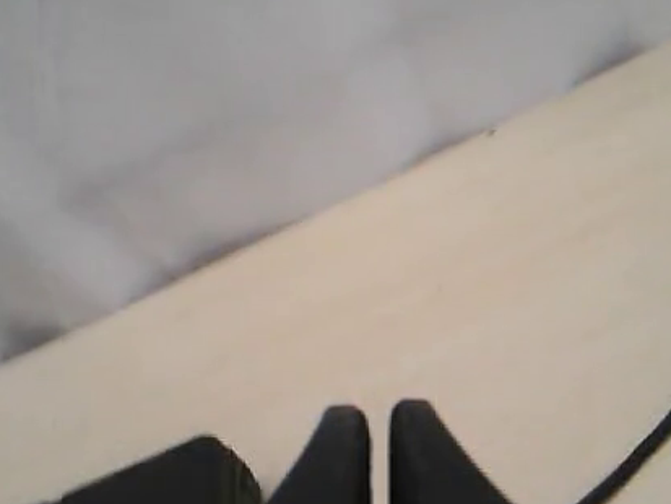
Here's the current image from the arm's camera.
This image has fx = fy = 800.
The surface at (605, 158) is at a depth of 52.4 centimeters.
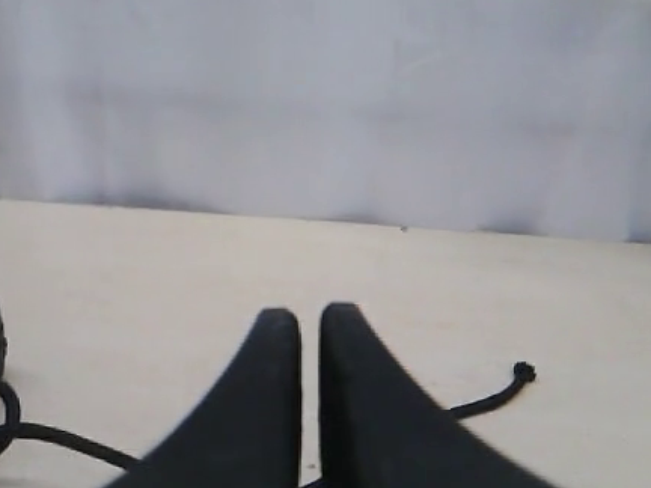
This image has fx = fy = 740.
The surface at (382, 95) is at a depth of 70.5 centimeters.
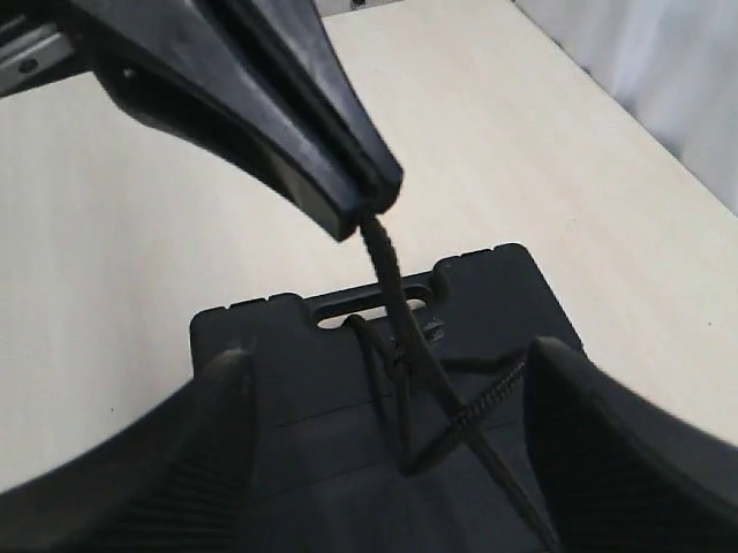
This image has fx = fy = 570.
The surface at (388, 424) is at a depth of 36.5 centimeters.
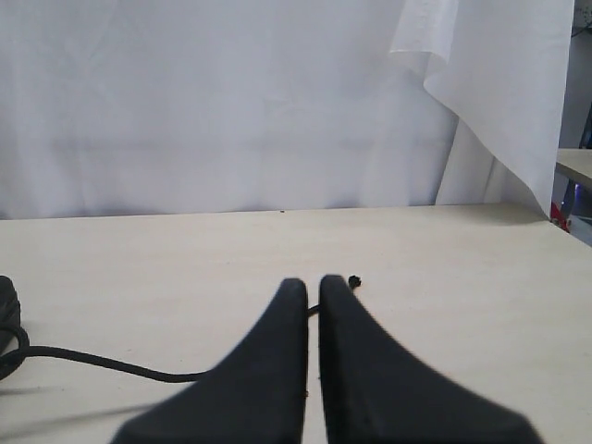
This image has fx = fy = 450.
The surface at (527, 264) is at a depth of 64.3 centimeters.
